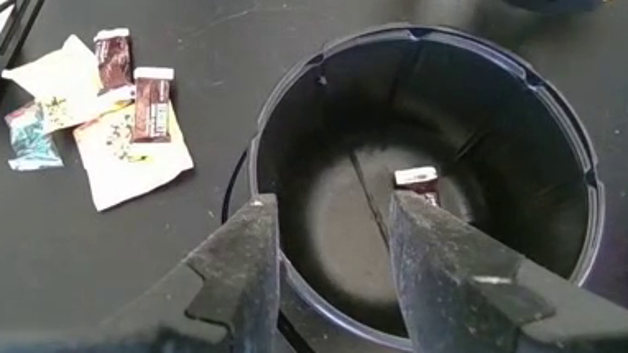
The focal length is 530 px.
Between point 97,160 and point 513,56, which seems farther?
point 97,160

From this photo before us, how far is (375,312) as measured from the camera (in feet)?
1.225

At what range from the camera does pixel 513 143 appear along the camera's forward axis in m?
0.345

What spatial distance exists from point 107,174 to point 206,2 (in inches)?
6.89

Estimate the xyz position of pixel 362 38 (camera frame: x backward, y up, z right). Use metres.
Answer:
(-0.302, 0.079, 0.027)

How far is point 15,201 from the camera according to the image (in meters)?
0.392

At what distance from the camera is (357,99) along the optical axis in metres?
0.360

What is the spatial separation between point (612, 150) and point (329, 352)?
0.270 meters

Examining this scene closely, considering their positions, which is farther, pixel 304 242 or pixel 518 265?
pixel 304 242

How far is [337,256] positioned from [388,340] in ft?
0.469

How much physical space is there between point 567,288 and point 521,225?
1.003ft

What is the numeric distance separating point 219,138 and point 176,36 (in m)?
0.103

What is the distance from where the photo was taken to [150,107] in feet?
1.319

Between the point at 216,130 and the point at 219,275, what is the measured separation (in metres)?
0.357

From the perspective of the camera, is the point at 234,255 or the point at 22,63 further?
the point at 22,63

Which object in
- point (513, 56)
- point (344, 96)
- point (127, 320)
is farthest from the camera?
point (344, 96)

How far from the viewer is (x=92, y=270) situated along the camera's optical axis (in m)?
0.380

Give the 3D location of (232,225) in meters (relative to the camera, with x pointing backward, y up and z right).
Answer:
(-0.089, -0.008, -0.014)

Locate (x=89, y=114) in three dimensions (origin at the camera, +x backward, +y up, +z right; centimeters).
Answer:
(-40.1, 4.8, -17.4)

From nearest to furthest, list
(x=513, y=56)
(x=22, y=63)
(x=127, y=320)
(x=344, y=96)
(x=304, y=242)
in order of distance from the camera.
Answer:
(x=127, y=320)
(x=513, y=56)
(x=344, y=96)
(x=304, y=242)
(x=22, y=63)

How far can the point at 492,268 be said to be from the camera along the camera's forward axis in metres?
0.075

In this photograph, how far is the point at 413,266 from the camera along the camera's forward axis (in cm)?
9.4

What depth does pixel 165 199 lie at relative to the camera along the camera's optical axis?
1.309 feet
